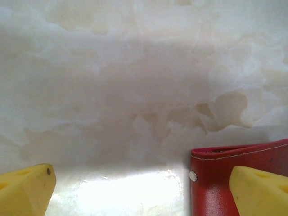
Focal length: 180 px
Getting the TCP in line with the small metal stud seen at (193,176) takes 3.3 centimeters to the right and 1.7 centimeters down.
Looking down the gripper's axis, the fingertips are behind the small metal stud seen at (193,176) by 1.5 centimeters.
